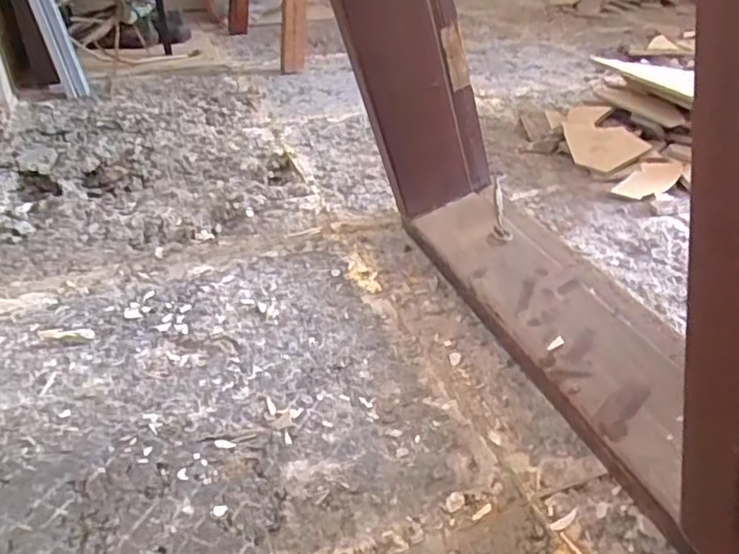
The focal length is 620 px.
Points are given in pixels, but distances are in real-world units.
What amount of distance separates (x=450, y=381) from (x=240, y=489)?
233 millimetres

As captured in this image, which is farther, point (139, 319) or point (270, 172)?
point (270, 172)

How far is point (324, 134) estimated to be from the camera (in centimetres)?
125.4

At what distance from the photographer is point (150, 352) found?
2.246 ft

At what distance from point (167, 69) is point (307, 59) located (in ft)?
1.238

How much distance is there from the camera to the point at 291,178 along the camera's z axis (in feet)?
3.592

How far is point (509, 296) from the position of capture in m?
0.667

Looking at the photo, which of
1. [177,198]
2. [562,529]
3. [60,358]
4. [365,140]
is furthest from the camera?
[365,140]

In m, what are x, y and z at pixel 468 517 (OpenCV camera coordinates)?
(0.080, 0.195, 0.496)

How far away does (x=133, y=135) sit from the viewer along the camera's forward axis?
1258mm

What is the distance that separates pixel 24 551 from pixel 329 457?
246mm

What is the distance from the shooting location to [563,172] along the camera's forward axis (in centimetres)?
108.1

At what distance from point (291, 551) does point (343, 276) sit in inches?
15.34

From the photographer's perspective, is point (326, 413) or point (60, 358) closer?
point (326, 413)

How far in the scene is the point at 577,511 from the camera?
0.500m

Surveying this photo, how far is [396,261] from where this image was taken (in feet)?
2.758

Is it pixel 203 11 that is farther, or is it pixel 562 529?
pixel 203 11

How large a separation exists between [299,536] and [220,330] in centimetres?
29.4

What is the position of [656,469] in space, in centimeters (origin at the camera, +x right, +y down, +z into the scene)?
(22.2, 14.9, 47.2)

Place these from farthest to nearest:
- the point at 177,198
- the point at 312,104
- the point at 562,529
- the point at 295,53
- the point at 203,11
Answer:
the point at 203,11
the point at 295,53
the point at 312,104
the point at 177,198
the point at 562,529

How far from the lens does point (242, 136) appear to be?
1.248 meters

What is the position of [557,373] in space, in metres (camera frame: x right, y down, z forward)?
(0.175, 0.090, 0.570)

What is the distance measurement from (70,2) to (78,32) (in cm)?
11.3
